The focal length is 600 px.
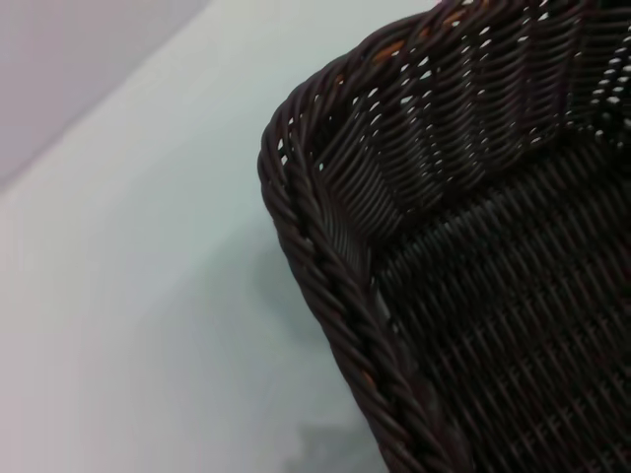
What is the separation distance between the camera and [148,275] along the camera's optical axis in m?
0.45

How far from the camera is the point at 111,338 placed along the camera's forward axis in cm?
43.5

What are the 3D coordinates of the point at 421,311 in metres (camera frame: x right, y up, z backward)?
(0.075, -0.048, -0.399)

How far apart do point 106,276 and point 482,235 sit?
27.4 cm

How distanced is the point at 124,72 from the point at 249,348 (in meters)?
0.26

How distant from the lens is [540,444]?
1.178 feet

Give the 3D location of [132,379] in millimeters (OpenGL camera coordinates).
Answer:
(-123, -99, -422)

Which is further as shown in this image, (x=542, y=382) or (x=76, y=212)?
(x=76, y=212)

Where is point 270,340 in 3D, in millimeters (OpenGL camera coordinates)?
(-26, -70, -411)

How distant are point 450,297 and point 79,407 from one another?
0.877 ft

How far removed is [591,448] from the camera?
13.91 inches

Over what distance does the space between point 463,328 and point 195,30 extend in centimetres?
32.8

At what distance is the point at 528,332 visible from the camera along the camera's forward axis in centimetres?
38.1

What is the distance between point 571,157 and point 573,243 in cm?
6.2

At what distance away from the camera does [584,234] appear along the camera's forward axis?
1.292 feet

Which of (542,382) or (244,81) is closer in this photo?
(542,382)

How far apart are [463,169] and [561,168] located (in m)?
0.07

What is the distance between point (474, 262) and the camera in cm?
40.2

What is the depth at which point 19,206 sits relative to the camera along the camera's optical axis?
0.49 m

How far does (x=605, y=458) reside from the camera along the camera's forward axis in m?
0.35
